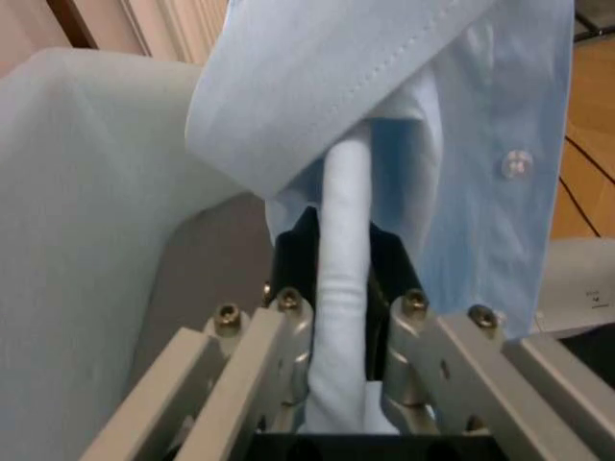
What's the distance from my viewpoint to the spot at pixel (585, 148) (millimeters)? The depth is 1119 millimeters.
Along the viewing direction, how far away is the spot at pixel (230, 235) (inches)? It's roughly 29.1 inches from the lens.
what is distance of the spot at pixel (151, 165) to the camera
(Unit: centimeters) Estimated at 71.3 centimeters.
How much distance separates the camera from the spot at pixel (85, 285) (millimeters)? 558 millimeters, roughly.
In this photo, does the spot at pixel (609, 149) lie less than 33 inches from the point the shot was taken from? No.
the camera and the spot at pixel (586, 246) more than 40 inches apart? No.
